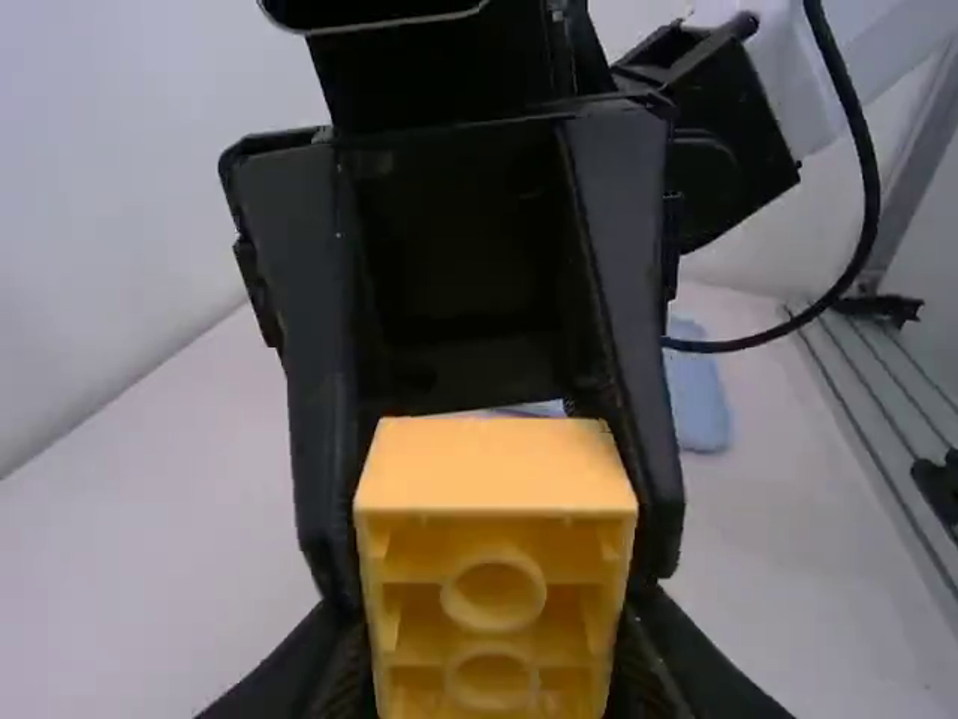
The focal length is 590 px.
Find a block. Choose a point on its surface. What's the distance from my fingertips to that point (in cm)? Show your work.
Where the fingertips would meet: at (494, 577), depth ≈ 9.5 cm
Block: at (494, 556), depth ≈ 6.7 cm
Forward = object depth − fingertip depth = 6.7 − 9.5 = -2.8 cm
Right of the fingertips ≈ 0.0 cm
Down from the fingertips ≈ -1.3 cm
Straight-line distance = √(forward² + right² + down²) = √((-2.8)² + 0.0² + (-1.3)²) = 3.1 cm
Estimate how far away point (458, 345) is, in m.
0.14
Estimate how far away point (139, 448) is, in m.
0.45
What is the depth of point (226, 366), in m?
0.57
